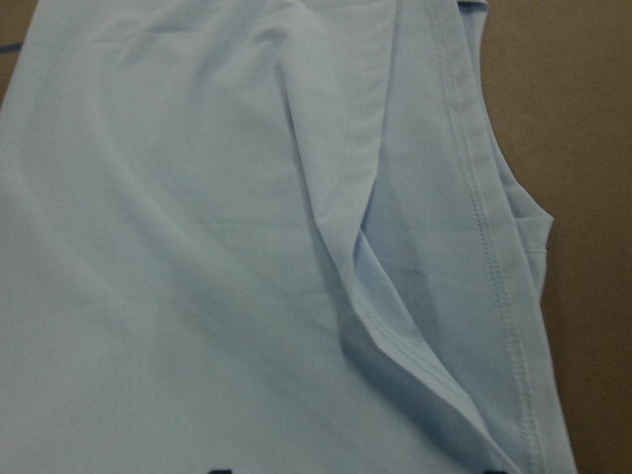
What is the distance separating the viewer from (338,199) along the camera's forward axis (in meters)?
0.27

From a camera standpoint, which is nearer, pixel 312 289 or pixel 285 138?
pixel 312 289

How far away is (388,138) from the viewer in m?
0.28

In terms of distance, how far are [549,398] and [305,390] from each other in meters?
0.11

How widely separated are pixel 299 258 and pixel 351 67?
0.458ft

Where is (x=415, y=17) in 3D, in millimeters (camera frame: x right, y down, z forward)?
(67, -150, 314)

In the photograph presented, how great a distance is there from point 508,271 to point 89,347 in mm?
228

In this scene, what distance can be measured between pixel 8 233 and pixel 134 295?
4.45 inches

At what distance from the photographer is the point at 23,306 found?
27.6 centimetres

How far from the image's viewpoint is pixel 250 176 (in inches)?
11.20

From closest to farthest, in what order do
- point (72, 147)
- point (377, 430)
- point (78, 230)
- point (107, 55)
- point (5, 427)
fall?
point (377, 430) → point (5, 427) → point (78, 230) → point (72, 147) → point (107, 55)

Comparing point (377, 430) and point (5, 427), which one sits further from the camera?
point (5, 427)

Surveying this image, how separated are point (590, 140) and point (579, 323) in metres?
0.10

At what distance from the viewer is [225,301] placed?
251mm

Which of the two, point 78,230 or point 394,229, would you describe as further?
point 78,230

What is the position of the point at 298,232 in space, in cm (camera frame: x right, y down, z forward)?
(-1.1, -0.2, 26.1)

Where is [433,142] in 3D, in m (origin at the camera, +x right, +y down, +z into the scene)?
(0.068, -0.055, 0.268)

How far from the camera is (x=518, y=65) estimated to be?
28.1 cm

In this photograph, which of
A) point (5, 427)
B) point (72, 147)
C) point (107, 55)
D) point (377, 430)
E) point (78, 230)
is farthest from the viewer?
point (107, 55)

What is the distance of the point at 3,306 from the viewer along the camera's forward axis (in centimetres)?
27.9

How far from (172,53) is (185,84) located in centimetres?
3.7

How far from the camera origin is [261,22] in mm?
344

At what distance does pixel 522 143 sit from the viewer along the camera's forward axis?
0.26 m
